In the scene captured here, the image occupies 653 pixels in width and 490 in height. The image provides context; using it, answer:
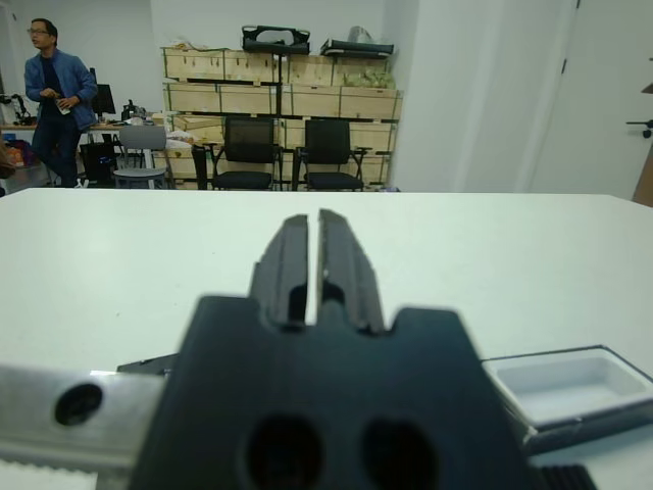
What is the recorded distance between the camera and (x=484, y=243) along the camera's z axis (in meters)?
0.445

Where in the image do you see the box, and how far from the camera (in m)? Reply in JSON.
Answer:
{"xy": [569, 388], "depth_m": 0.195}

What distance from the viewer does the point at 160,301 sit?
11.39 inches

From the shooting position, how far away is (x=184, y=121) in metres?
2.714

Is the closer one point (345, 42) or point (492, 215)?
point (492, 215)

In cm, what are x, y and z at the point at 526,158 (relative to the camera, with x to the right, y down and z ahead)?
(204.5, -83.8, 283.7)

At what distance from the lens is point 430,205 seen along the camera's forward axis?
24.82 inches

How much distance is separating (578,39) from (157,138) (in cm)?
347.7

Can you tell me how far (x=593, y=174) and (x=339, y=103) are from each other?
213.0 centimetres

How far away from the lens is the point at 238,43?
2.750 metres

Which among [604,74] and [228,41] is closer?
[604,74]

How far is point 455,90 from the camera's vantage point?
264.0 cm

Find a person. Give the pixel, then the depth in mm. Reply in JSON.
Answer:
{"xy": [58, 101], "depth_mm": 2328}

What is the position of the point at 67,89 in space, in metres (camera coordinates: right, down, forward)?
(-1.952, -1.265, 2.364)

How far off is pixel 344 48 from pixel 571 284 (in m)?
2.932

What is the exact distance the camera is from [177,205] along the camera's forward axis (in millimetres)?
563

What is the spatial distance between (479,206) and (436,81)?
99.28 inches

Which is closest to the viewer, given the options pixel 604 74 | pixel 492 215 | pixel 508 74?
pixel 492 215

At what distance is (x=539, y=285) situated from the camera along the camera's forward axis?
0.336m
